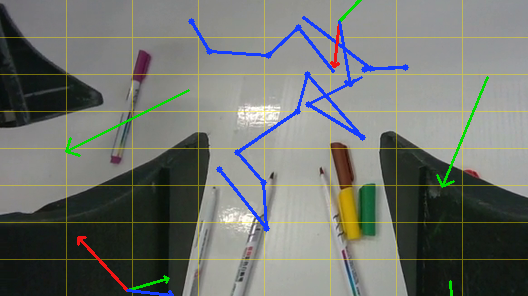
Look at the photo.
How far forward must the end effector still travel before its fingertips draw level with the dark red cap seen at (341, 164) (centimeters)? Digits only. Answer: 7.1
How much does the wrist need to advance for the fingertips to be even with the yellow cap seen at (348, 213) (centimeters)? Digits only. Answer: 3.2
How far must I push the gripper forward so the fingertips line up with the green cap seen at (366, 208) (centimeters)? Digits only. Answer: 3.3
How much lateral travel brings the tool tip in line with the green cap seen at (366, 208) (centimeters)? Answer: 5.9 to the right
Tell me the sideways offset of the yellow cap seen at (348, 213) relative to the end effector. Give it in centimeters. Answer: 4.5 to the right
